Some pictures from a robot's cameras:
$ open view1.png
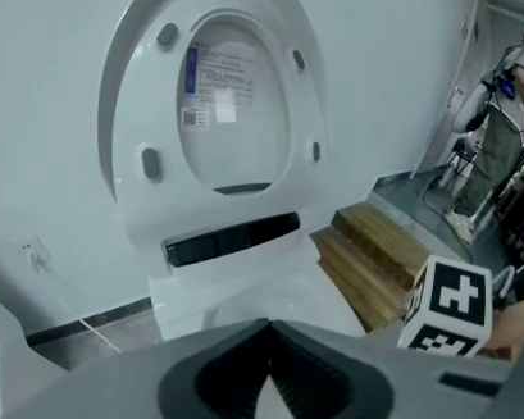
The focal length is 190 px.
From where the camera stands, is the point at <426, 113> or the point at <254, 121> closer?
the point at <254, 121>
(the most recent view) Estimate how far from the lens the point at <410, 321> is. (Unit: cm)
12.4 centimetres
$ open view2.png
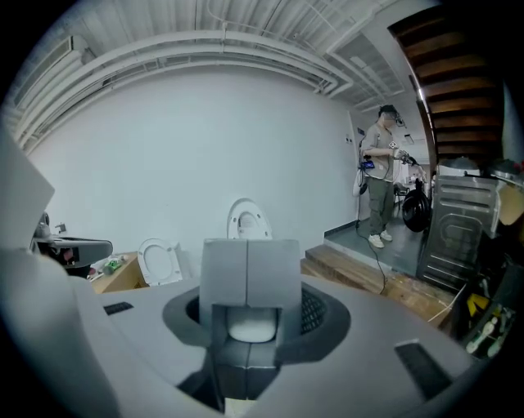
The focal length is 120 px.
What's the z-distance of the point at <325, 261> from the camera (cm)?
130.4 centimetres
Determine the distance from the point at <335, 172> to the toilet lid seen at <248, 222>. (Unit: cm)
151.3 centimetres
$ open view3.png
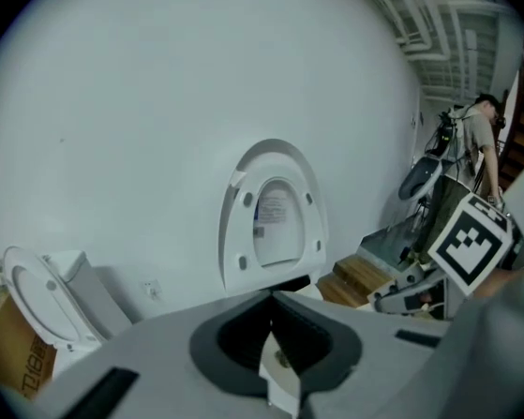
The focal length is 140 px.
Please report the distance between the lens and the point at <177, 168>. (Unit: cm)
40.5 centimetres
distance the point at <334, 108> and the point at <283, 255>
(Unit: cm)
72.3 centimetres
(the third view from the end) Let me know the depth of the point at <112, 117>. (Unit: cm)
19.7 centimetres
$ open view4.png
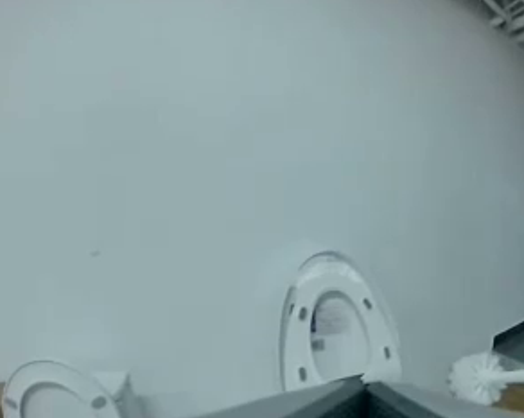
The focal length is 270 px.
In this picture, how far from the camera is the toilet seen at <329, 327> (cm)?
82.8 centimetres
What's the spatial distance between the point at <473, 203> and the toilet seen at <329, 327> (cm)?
100.9 centimetres
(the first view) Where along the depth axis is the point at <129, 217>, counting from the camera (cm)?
23.3 centimetres
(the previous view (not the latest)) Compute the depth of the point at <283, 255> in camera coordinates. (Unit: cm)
53.5 centimetres
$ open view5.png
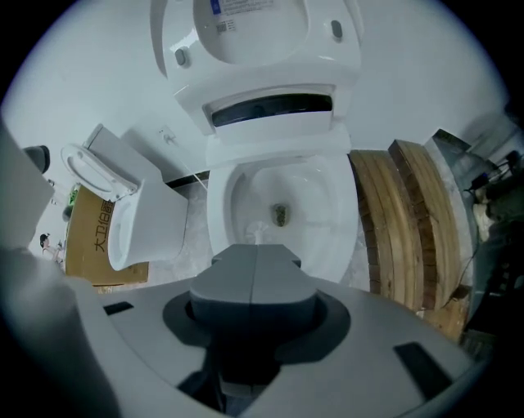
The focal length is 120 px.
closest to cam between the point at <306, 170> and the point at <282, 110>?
the point at <282, 110>
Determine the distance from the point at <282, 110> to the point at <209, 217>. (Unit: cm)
31.3 centimetres
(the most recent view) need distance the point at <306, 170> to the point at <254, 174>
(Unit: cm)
17.9 centimetres
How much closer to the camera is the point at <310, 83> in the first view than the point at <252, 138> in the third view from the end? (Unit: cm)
13.0 centimetres
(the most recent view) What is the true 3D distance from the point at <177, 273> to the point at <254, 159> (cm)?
86.7 centimetres
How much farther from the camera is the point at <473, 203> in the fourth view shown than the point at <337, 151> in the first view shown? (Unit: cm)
33.1 centimetres
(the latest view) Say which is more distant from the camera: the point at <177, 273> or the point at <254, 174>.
the point at <177, 273>
